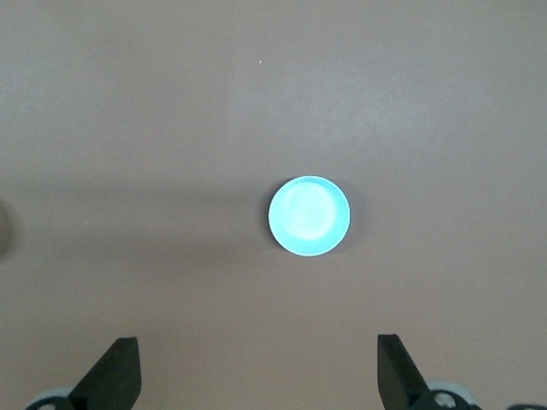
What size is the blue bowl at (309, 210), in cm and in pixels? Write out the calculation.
Physical span ≈ 12.3 cm
Opposite edges: (268, 216), (349, 216)
Span in pixels = 349 − 268 = 81 px
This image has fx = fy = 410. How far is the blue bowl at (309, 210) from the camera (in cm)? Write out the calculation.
Depth = focal length × physical span ÷ span in pixels = 410 × 12.3 ÷ 81 = 62.3 cm
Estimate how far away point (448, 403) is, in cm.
10.3
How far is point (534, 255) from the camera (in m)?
0.652
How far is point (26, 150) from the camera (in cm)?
62.6
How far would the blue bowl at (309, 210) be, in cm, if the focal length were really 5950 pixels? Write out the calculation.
Depth = focal length × physical span ÷ span in pixels = 5950 × 12.3 ÷ 81 = 903.5 cm
